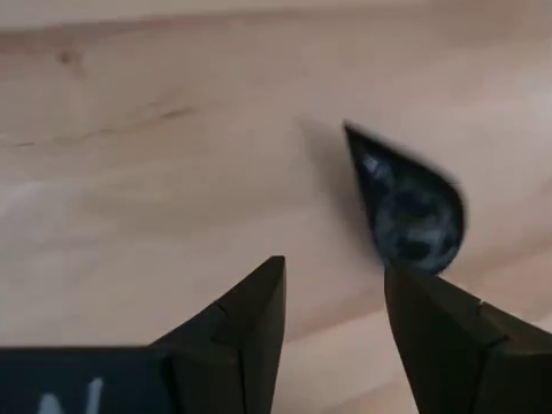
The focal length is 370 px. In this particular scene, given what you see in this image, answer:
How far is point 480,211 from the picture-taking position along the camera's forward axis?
0.610 ft

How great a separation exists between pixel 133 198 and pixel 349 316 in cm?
11.1

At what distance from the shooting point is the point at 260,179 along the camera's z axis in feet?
0.495

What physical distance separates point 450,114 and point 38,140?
0.165 meters

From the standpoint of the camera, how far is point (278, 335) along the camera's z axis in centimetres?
9.0

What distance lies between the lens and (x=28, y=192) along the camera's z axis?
0.131 metres

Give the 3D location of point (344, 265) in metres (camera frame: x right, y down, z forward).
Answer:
(0.032, 0.027, 0.171)

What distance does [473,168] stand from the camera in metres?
0.178

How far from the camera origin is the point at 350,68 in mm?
149

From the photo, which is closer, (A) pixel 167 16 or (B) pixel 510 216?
(A) pixel 167 16

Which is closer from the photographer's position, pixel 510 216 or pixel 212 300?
pixel 212 300

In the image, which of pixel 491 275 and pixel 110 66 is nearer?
pixel 110 66

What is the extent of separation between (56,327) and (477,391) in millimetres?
144

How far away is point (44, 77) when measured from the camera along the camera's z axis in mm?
124

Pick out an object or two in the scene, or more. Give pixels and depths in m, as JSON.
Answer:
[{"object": "glossy black teardrop-shaped mini plate", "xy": [407, 204], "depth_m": 0.154}]

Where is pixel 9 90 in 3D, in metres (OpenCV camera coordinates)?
(-0.083, -0.036, 0.122)

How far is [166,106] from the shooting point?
5.32 inches

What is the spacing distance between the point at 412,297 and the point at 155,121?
104mm
